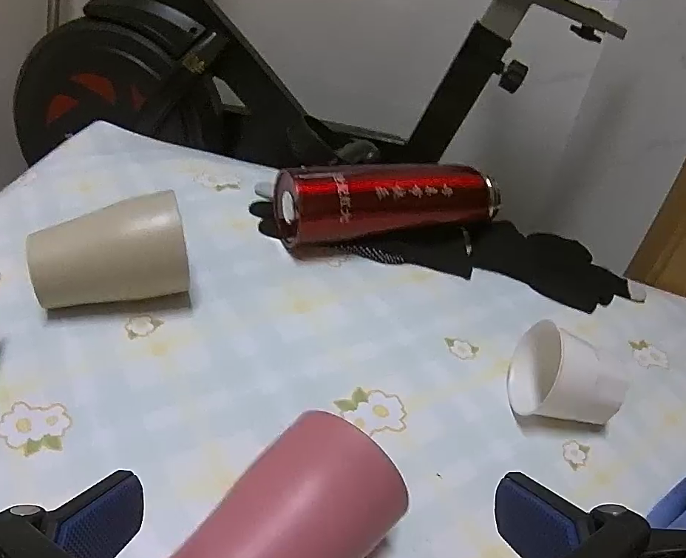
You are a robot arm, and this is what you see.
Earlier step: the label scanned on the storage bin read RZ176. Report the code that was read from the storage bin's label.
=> RZ176
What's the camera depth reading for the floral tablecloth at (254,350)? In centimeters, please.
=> 35.6 cm
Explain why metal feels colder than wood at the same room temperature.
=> Metal conducts heat away from your skin faster than wood does.
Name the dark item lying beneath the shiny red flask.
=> A black glove
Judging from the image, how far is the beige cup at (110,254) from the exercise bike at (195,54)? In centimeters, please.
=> 61.8 cm
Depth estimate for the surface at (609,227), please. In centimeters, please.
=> 75.0 cm
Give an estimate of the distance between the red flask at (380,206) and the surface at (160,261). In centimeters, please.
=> 18.2 cm
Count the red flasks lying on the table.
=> One flask
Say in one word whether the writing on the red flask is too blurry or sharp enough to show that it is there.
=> Sharp
